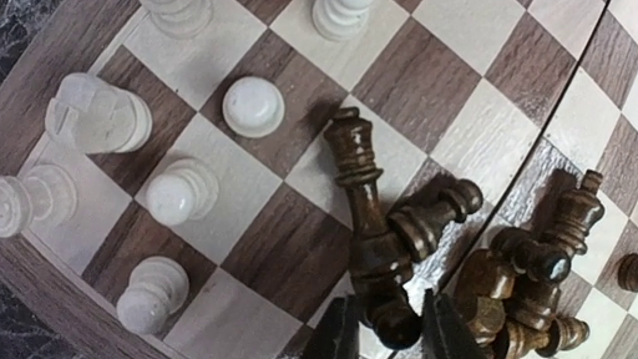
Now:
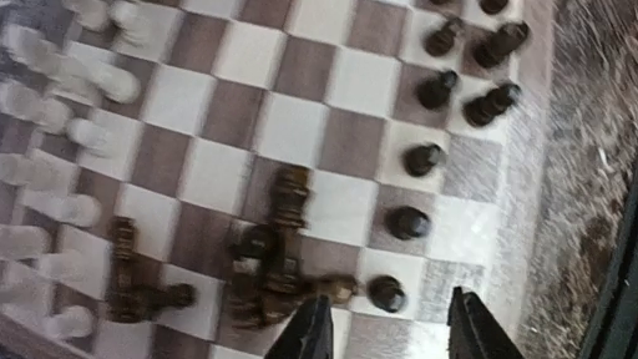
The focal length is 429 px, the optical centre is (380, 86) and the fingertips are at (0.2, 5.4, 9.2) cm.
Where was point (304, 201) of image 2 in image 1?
[596, 220]
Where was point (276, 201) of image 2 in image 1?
[560, 209]
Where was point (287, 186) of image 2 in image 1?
[586, 196]
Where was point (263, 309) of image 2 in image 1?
[506, 345]
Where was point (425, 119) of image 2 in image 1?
out of view
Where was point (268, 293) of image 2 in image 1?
[513, 324]
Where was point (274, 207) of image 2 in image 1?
[553, 216]
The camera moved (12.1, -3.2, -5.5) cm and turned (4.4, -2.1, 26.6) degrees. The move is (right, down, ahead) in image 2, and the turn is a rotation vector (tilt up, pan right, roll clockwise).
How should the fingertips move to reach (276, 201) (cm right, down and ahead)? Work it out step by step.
Same point in image 1: (560, 209)
Lens distortion: significant, but it mostly cancels in the depth
With the camera's turn undone = (560, 209) rotated by (-4.4, 2.1, -26.6) degrees = (627, 145)
Disparity in x = 627 − 276 = 351 px
Pixels from centre = 627 − 380 = 247 px
Depth = (focal length × move right − pixels from centre × move ahead) / disparity = (429 × 12.1 − 247 × (-5.5)) / 351 = (5190.9 − (-1358.5)) / 351 = 6549.4 / 351 = 18.7 cm
Right of the camera ≈ -4.8 cm
Down from the camera ≈ 5.2 cm
From the fingertips = (right, down, depth) − fingertips = (-4.8, 5.2, 18.7) − (0.2, 5.4, 9.2) = (-5.0, -0.2, 9.5) cm
Is that point where the fingertips would close? no
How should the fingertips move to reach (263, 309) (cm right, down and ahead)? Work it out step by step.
Same point in image 1: (506, 345)
Lens distortion: too large to triangulate
Depth ≈ 15.5 cm
Right of the camera ≈ -4.8 cm
Down from the camera ≈ 9.1 cm
From the fingertips = (right, down, depth) − fingertips = (-4.8, 9.1, 15.5) − (0.2, 5.4, 9.2) = (-5.0, 3.7, 6.3) cm
Is that point where the fingertips would close? no
